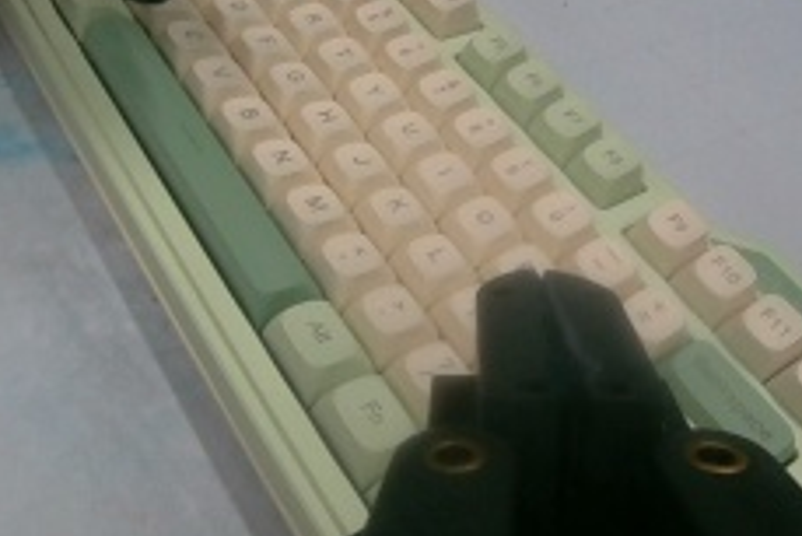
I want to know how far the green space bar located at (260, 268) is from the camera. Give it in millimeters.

around 183mm

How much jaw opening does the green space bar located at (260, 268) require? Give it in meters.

around 0.017m

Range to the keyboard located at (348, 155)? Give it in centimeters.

around 20.9cm

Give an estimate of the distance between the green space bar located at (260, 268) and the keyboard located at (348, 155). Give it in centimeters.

around 4.5cm

